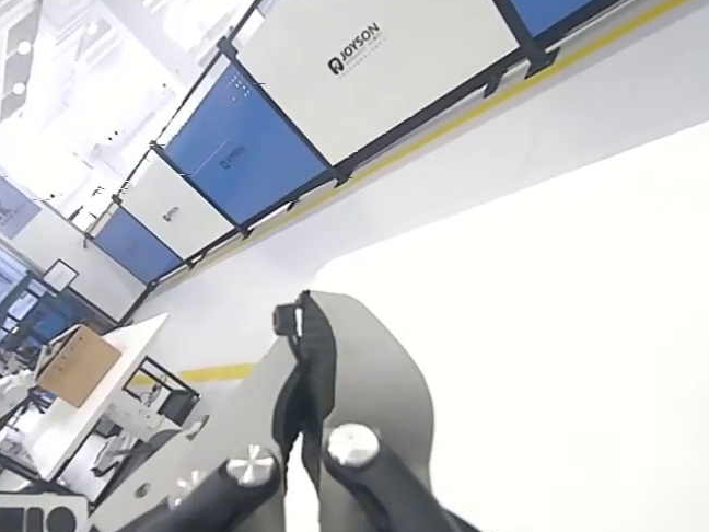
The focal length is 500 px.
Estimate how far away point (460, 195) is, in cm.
195.9
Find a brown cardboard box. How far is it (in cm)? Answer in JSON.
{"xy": [73, 372], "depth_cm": 162.0}
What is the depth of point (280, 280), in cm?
281.1
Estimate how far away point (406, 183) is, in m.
2.376
